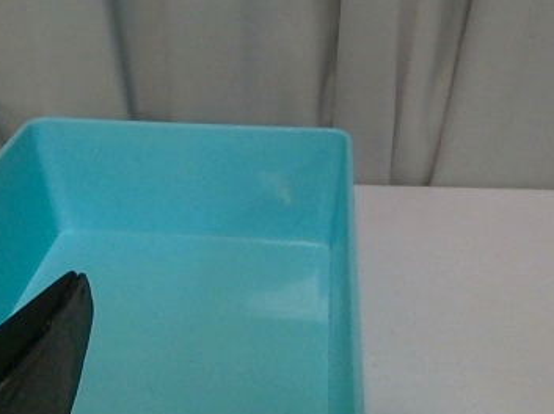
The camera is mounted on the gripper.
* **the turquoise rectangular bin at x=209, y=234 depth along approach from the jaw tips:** 32 centimetres
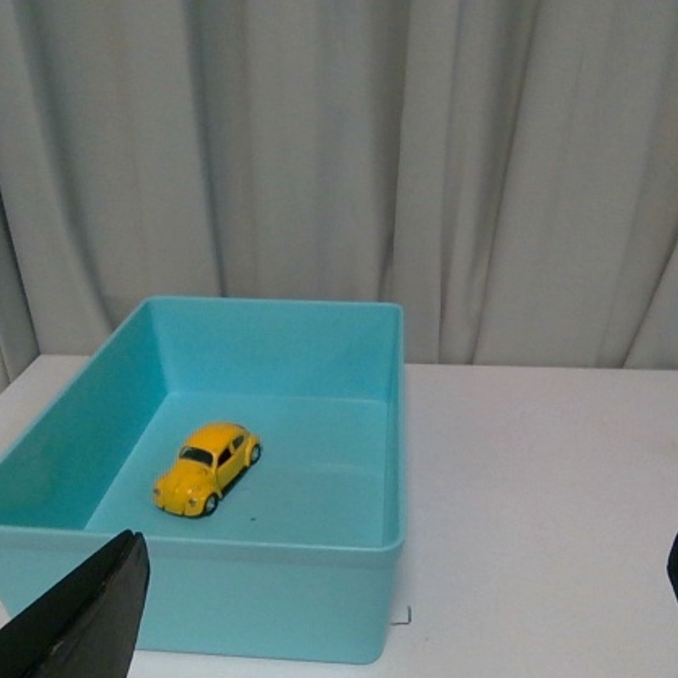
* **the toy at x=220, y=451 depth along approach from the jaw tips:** 32 centimetres
